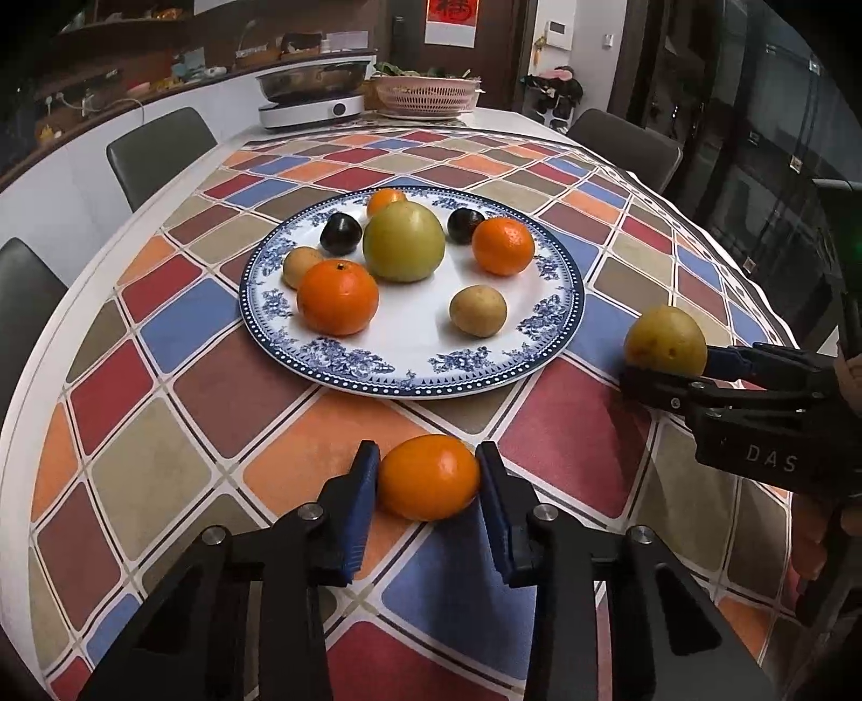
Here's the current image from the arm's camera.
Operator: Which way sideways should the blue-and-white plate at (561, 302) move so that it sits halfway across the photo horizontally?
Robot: left
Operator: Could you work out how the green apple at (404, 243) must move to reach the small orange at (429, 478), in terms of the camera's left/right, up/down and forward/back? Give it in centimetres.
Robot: right by 1.3 cm; down by 10.2 cm; back by 6.7 cm
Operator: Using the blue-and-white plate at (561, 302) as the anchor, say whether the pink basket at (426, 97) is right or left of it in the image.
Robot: left
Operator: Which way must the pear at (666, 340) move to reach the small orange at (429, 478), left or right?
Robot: left
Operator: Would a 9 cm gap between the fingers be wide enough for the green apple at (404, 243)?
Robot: yep
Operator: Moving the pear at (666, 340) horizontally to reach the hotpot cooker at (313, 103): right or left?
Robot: left
